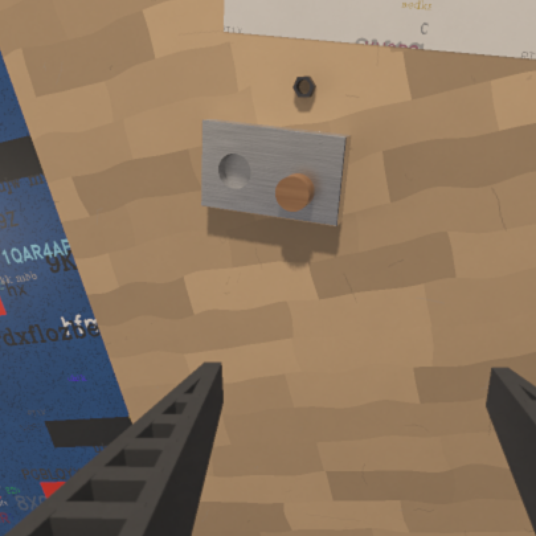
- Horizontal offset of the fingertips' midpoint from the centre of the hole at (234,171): 0.10 m
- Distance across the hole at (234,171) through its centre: 0.02 m
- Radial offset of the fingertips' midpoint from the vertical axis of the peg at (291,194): 0.06 m
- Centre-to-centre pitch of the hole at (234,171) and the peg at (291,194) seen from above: 0.04 m
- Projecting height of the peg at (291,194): 0.01 m
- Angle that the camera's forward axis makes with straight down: 26°
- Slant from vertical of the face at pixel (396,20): 90°
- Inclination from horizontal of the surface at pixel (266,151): 0°
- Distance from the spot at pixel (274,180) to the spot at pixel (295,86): 0.05 m
